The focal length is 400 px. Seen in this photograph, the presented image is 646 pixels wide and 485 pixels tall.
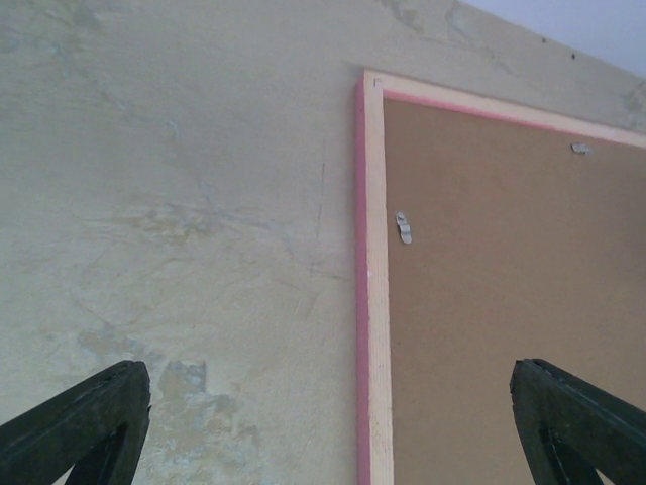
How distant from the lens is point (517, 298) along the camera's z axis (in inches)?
12.16

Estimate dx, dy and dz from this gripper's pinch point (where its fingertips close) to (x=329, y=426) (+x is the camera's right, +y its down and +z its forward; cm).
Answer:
(0.2, 7.9, 14.7)

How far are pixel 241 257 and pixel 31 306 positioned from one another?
4.63 inches

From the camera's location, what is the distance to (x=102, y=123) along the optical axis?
0.252 meters

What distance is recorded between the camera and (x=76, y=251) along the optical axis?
228 millimetres

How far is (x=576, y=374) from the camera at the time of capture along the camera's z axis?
0.306 m

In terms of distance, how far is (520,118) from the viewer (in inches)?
14.30

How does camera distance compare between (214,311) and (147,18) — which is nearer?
(214,311)

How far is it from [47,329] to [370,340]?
0.613 ft

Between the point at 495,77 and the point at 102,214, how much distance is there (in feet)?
1.162

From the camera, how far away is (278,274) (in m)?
0.259

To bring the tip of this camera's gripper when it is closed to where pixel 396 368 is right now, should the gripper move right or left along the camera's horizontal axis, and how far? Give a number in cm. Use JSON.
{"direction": "right", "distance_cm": 4.7}

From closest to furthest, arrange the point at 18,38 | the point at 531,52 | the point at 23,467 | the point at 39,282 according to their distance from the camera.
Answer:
the point at 23,467
the point at 39,282
the point at 18,38
the point at 531,52

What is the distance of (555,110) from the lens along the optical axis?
383 mm

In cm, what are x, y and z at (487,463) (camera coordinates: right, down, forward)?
(11.0, 14.9, 26.5)

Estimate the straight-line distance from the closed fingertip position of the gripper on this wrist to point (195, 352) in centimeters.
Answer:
16.0

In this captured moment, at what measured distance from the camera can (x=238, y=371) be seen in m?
0.236

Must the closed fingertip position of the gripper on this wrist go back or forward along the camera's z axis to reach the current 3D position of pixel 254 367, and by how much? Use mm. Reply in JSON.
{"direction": "forward", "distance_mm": 144}

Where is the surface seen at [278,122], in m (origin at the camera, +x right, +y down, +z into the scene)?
(-0.034, -0.089, 0.290)

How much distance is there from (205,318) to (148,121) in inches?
5.37

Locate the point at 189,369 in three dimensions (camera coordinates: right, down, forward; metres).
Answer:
(-0.079, 0.073, 0.228)

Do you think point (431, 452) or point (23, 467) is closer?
point (23, 467)

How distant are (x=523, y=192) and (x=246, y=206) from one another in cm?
23.8

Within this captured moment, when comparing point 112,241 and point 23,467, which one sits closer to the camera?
point 23,467

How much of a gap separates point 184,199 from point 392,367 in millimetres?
175

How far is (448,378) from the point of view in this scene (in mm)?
274

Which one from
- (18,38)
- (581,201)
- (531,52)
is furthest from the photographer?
(531,52)
